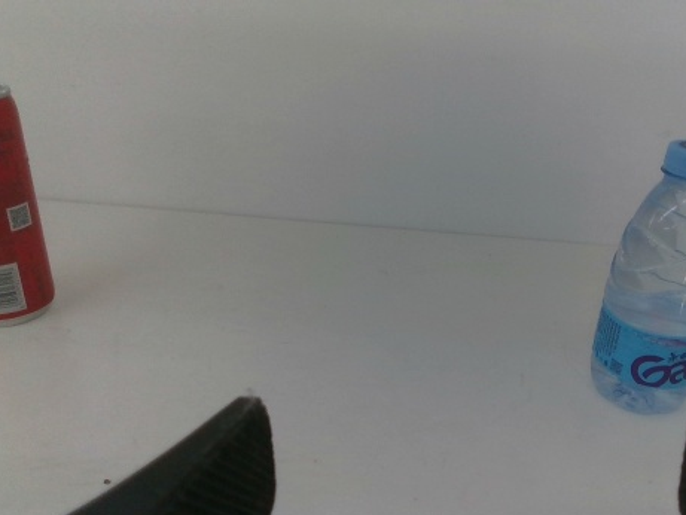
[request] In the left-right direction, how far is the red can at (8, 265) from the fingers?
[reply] left: 285 millimetres
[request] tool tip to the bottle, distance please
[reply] 284 millimetres
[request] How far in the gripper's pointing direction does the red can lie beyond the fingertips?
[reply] 302 millimetres
